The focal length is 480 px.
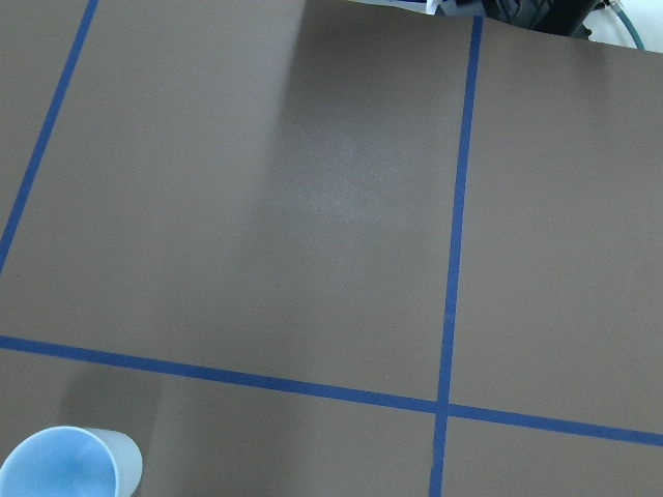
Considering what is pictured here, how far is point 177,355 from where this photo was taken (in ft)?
1.330

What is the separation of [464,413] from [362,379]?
0.092 meters

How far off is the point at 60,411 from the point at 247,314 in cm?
16.8

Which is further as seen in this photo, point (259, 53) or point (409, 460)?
point (259, 53)

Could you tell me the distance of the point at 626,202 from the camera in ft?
1.528

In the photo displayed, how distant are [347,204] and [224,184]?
11.7 cm

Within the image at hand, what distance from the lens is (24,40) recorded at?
474mm

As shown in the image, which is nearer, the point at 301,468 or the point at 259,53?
the point at 301,468

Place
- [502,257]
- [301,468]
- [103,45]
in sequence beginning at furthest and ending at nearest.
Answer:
1. [103,45]
2. [502,257]
3. [301,468]

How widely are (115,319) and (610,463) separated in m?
0.439

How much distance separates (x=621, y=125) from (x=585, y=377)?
259 mm

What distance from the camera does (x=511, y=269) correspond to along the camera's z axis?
1.449 feet

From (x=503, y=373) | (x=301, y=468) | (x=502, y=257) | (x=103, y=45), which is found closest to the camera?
(x=301, y=468)

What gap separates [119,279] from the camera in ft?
1.374

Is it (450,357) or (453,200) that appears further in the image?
(453,200)

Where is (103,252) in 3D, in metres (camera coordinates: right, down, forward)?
(-0.203, 0.005, 0.424)

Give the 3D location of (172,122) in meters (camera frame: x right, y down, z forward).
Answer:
(-0.153, -0.120, 0.460)

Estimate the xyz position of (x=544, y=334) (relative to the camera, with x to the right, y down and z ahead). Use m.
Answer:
(0.190, 0.079, 0.428)

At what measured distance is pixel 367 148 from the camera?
465 millimetres

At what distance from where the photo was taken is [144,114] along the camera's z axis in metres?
0.461

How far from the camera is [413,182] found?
0.459 m

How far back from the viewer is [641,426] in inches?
16.24

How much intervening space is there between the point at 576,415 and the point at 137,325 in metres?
0.386
